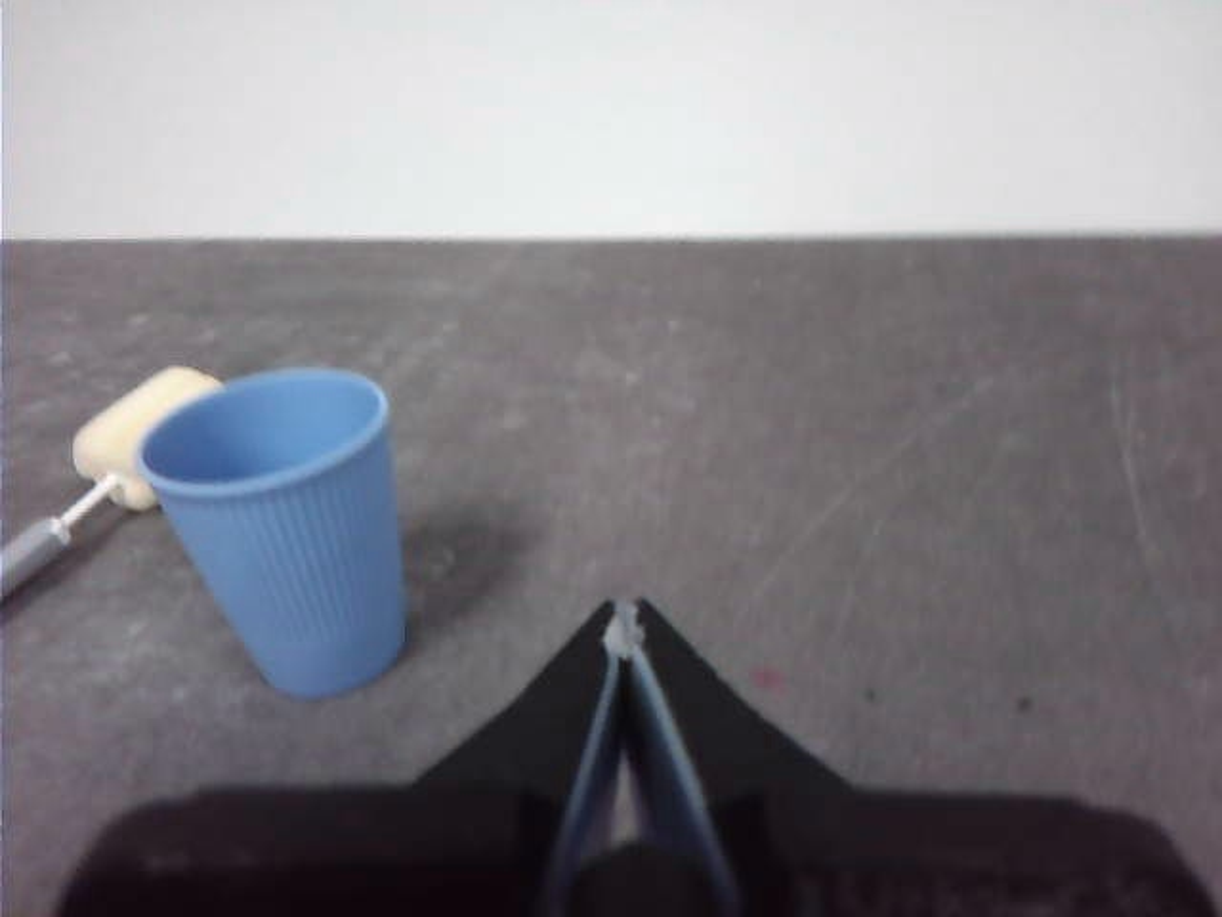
Q: how wide would u say the cup is
A rough figure will do.
A: Approximately 7 centimetres
Q: What's the z-distance of the cup from the camera? A rough figure will do.
A: Approximately 27 centimetres
Q: Longest side of the cup — how long? A rough figure will do.
A: Approximately 12 centimetres
